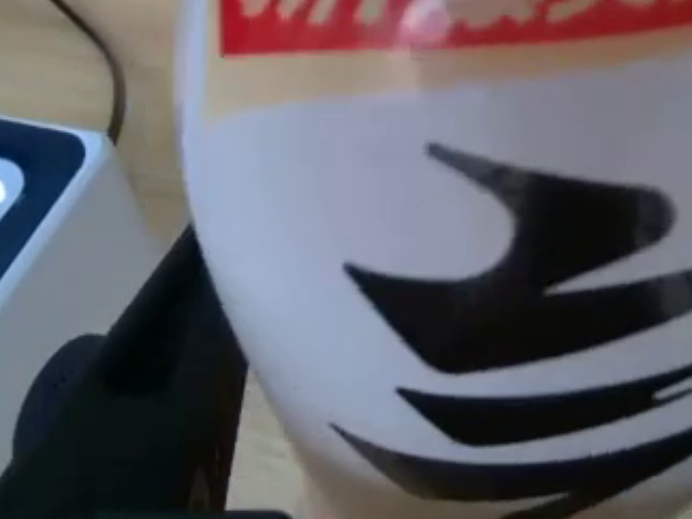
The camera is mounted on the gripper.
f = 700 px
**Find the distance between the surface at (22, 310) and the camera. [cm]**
17 centimeters

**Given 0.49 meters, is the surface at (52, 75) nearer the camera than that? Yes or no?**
yes

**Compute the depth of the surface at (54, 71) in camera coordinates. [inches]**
14 inches

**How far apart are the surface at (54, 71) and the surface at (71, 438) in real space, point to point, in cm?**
31 centimeters

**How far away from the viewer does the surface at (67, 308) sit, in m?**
0.19 meters

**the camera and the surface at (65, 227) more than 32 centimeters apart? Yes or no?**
no

